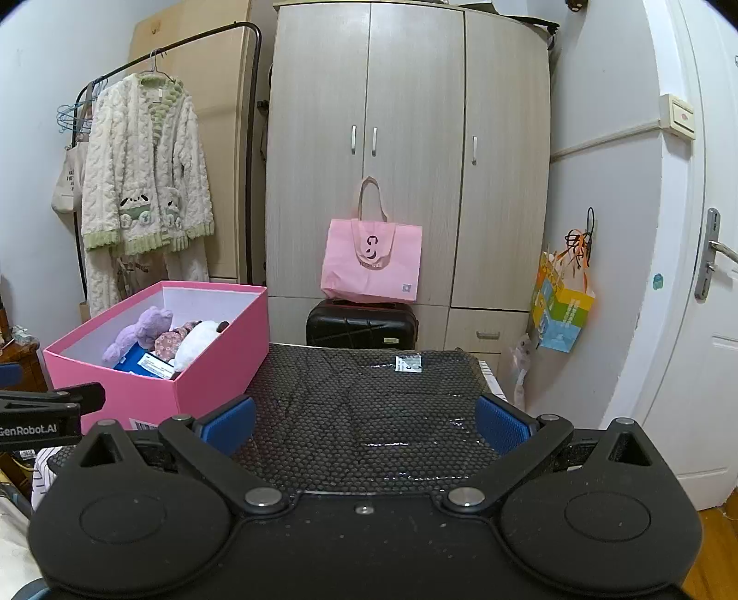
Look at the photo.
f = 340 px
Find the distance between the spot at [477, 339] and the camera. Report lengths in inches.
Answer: 52.6 in, roughly.
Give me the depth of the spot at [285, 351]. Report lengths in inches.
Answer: It's roughly 22.2 in from the lens.
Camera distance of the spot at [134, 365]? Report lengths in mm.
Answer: About 354 mm.
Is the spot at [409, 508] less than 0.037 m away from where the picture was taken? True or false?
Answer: false
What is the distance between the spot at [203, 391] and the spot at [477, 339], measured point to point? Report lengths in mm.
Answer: The distance is about 1196 mm.
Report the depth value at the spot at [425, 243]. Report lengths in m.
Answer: That's 1.201 m.
